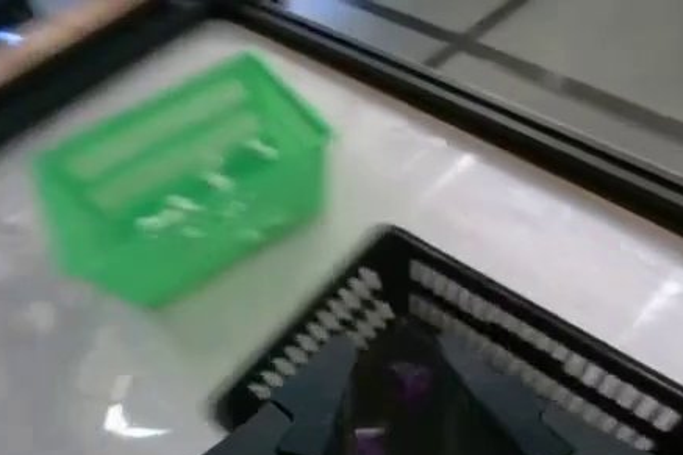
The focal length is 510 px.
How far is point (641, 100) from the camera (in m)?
1.536
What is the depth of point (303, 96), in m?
0.384
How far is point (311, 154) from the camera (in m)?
0.266
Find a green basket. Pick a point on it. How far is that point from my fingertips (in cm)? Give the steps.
Where the fingertips would meet: pixel (405, 362), depth ≈ 10.9 cm
Green basket: pixel (175, 186), depth ≈ 33.8 cm
Forward = object depth - fingertip depth = 33.8 - 10.9 = 22.9 cm
Right of the fingertips ≈ -13.0 cm
Down from the fingertips ≈ -7.8 cm
Total distance = √(forward² + right² + down²) = √(22.9² + (-13.0)² + (-7.8)²) = 27.5 cm
